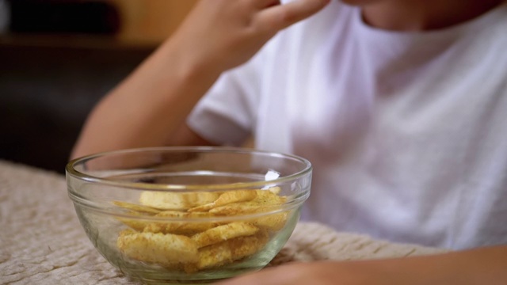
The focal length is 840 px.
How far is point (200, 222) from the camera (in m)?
0.466
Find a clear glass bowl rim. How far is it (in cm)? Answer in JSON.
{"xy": [181, 187], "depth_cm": 45.3}
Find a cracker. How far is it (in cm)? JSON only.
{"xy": [158, 248], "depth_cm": 45.2}
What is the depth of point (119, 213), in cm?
47.4
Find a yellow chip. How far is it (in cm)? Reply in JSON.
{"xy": [228, 252], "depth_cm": 46.6}
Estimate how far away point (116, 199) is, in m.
0.478
